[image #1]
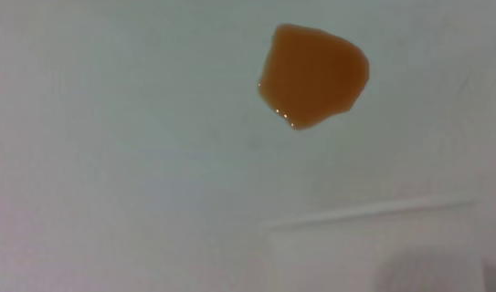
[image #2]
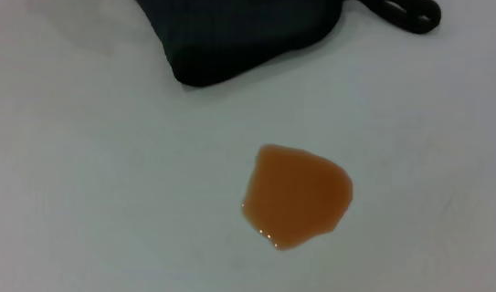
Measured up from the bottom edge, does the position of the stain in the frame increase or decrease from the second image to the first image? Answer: Increase
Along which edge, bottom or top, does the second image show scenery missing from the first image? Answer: Top
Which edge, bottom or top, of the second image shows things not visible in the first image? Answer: Top
